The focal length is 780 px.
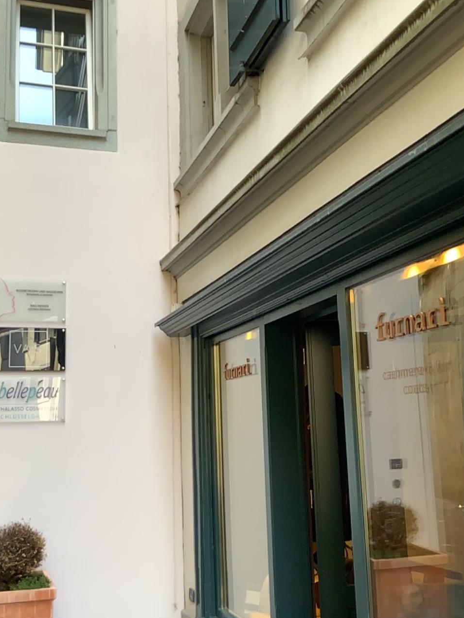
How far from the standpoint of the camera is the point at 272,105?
4007 millimetres

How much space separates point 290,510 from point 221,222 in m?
1.62

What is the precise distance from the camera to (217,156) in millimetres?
4926

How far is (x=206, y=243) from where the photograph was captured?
4867 millimetres

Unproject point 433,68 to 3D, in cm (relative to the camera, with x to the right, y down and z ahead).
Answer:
(66, -79, 255)

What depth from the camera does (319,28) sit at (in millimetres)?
3412

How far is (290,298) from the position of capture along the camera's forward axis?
12.3 ft

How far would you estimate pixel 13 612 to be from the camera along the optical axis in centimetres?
449

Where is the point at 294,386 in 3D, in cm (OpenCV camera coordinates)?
(34, 42, 425)

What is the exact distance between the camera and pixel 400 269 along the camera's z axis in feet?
9.74

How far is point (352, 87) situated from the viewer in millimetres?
2841

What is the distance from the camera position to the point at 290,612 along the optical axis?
4046mm

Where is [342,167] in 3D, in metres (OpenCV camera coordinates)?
(0.44, -0.57, 3.12)
